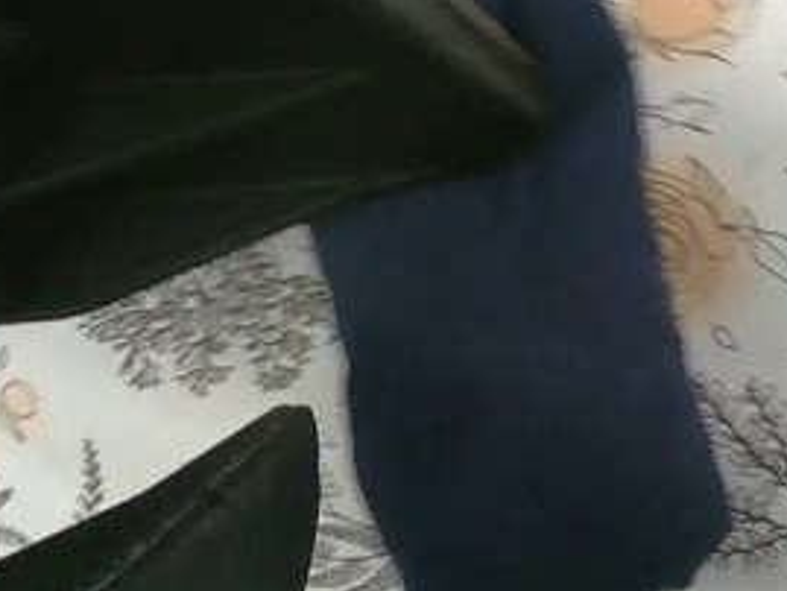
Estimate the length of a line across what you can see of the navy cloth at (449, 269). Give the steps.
Actual size ≈ 5.2 cm
Edges: (333, 296), (650, 225)
Apparent size = √((650 − 333)² + (296 − 225)²) = 325 px
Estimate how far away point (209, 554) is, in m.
0.103
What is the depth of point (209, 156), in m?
0.140
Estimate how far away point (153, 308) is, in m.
0.209
